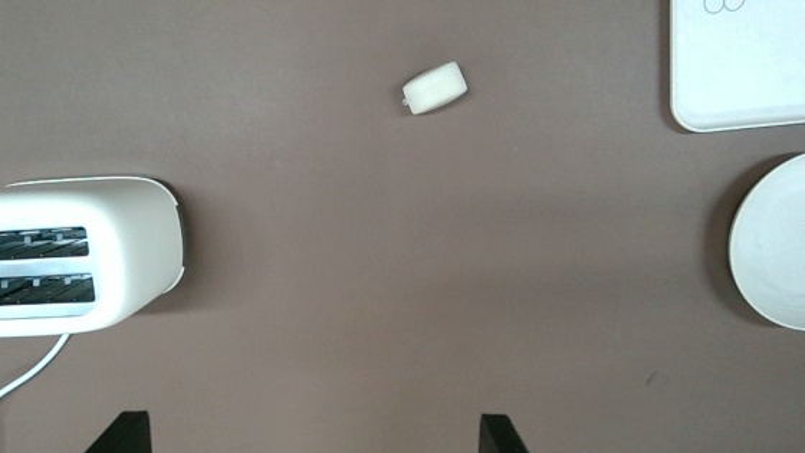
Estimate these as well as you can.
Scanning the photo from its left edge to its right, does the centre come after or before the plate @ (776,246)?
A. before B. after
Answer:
A. before
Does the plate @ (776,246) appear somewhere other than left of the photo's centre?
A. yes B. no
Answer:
A. yes
